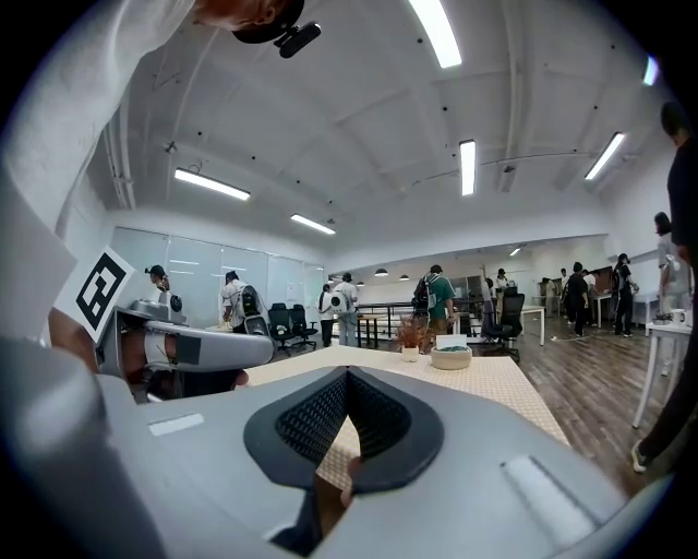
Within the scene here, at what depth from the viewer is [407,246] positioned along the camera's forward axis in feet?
12.77

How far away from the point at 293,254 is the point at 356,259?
1747 millimetres

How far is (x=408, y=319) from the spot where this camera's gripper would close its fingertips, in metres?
0.86

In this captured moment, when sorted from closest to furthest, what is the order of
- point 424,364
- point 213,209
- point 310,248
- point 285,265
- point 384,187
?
point 424,364 → point 213,209 → point 384,187 → point 285,265 → point 310,248

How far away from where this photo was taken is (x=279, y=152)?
226.0 centimetres

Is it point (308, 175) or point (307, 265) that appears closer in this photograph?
point (308, 175)

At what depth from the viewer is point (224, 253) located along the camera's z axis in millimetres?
2819

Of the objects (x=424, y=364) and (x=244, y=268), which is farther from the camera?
(x=244, y=268)

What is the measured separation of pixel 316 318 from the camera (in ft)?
15.35

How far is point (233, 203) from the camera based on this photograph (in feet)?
9.66

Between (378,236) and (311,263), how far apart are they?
2.08 meters

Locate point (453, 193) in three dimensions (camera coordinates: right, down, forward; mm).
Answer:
(2453, -2138, 3245)

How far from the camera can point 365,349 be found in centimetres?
115.5

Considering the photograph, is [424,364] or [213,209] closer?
[424,364]

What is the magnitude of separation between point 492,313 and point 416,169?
3073 mm

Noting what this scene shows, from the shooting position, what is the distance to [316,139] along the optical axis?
7.017 ft

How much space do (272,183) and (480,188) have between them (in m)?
4.48

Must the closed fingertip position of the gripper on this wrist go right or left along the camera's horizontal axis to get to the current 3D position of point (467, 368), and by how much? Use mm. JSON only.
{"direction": "right", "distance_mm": 572}

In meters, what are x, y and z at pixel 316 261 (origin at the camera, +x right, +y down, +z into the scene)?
(-0.994, -0.675, 4.886)

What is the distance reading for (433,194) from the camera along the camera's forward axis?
3436 mm

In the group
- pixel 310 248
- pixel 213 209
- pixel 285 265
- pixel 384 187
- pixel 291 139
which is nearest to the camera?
pixel 291 139

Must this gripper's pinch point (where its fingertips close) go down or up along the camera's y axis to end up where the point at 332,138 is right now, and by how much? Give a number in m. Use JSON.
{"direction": "up", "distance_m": 2.413}

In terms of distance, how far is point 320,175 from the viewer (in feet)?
9.71

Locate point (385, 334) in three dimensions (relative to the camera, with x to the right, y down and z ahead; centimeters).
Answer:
(97.1, 137.8, 430.5)

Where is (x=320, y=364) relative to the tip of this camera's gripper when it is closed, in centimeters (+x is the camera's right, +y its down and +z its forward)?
(-16.2, 40.5, 77.1)

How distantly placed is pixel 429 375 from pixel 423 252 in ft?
11.49

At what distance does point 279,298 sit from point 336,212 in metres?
2.68
